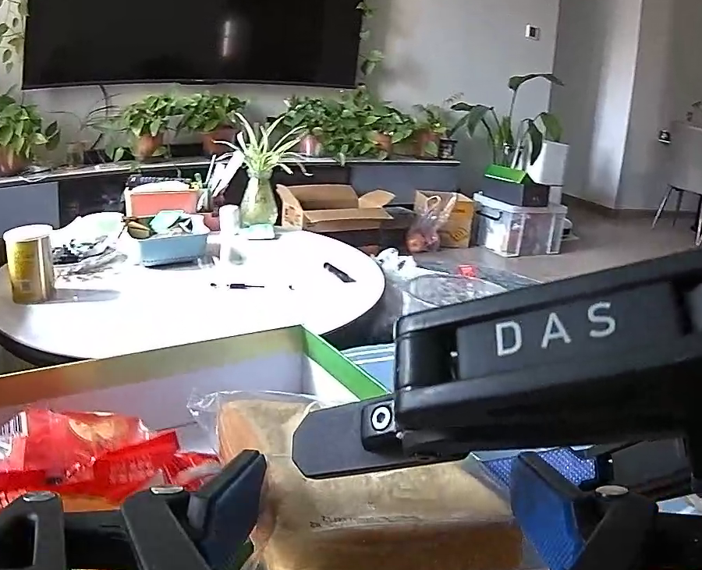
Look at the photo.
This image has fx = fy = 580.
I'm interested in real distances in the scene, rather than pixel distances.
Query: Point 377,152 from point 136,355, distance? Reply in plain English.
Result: Around 245 cm.
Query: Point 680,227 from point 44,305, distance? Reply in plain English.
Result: Around 449 cm.
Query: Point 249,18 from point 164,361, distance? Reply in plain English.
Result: Around 239 cm.
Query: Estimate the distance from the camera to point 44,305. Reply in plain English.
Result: Estimated at 86 cm.
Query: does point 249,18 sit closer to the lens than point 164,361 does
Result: No.
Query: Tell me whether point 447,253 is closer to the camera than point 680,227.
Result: Yes.
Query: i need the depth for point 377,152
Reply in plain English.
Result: Somewhere near 272 cm.
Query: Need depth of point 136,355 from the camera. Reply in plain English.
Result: Close to 38 cm.
